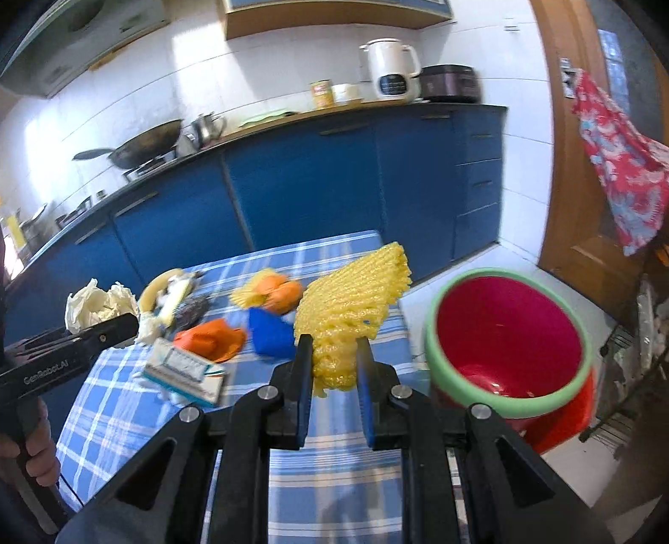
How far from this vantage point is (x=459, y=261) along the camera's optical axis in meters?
1.228

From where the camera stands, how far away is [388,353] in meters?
0.267

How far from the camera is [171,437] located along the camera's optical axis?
0.049 m

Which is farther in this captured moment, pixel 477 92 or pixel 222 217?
pixel 477 92

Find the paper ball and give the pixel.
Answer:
[99, 307]

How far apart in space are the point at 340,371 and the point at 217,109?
48.90 inches

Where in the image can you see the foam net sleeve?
[349,309]

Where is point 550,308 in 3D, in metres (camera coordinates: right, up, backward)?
(0.341, -0.056, -0.303)

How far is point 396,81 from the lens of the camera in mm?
786

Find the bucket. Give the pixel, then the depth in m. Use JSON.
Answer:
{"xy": [442, 356], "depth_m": 0.264}

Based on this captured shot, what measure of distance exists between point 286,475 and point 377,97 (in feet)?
3.773

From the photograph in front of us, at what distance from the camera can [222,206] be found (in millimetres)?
684

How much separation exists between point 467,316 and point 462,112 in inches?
35.35

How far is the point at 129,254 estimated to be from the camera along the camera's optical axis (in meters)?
0.614

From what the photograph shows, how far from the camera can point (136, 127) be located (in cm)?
78.7

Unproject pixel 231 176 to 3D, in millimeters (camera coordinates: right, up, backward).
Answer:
(-289, 268, -656)

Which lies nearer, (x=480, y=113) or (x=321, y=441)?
(x=321, y=441)

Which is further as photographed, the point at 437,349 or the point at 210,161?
the point at 210,161

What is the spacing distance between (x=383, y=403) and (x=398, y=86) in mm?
1073

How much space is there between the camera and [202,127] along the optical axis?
2.791 feet
